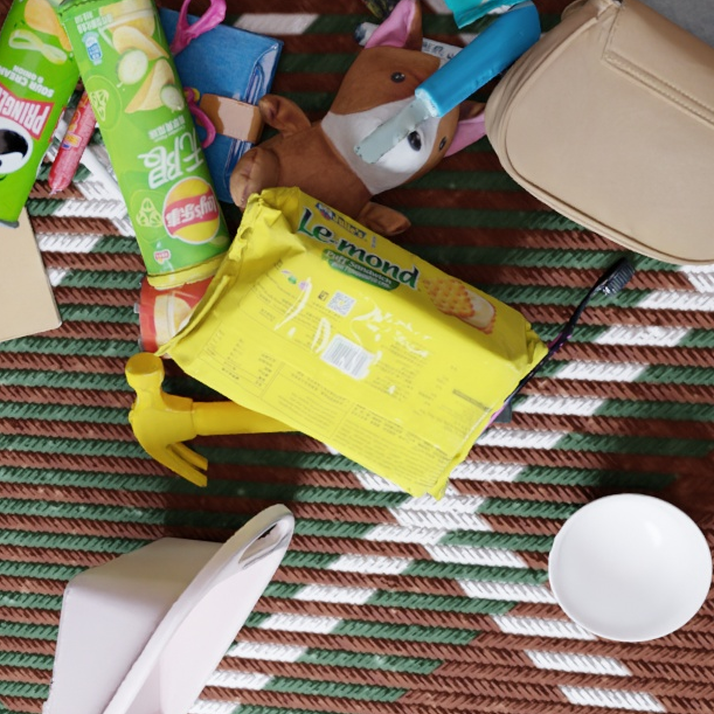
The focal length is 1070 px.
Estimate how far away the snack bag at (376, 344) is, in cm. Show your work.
Opposite edges: (216, 269), (493, 421)
True size across the line of sight: about 22.4 cm
Apparent size = sqrt((493 - 216)^2 + (421 - 269)^2) = 316 px
Distance from the camera = focal length * true size / apparent size = 1070 * 22.4 / 316 = 75.8 cm
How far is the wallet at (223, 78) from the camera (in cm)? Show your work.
Opposite edges: (224, 23), (224, 204)
True size across the line of sight: about 14.1 cm
Apparent size = 204 - 23 = 181 px
Distance from the camera = focal length * true size / apparent size = 1070 * 14.1 / 181 = 83.4 cm
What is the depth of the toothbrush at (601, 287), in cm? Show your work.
Opposite edges: (632, 260), (490, 424)
True size across the line of sight: about 16.7 cm
Apparent size = sqrt((632 - 490)^2 + (424 - 260)^2) = 217 px
Distance from the camera = focal length * true size / apparent size = 1070 * 16.7 / 217 = 82.3 cm
